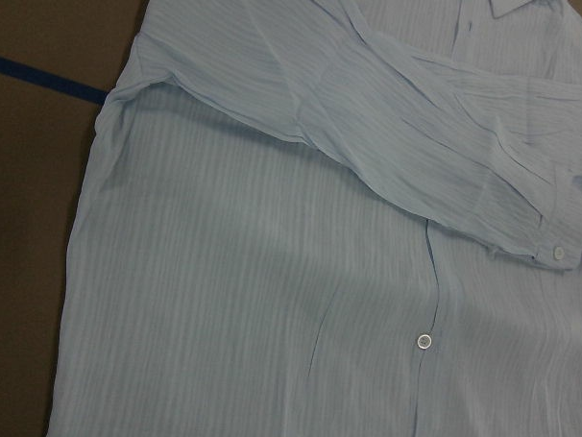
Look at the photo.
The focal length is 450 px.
A string stretched from the point at (363,34) to the point at (331,275) would measure 20.3 cm.
The distance from the camera to the point at (250,366) is 30.0 cm.
Of the point at (331,275) and the point at (68,303), the more remote from the camera is the point at (331,275).
Looking through the camera, the point at (363,34) is about 37.4 cm away.
The segment joining the point at (68,303) and the point at (141,125) has a length of 12.0 cm.
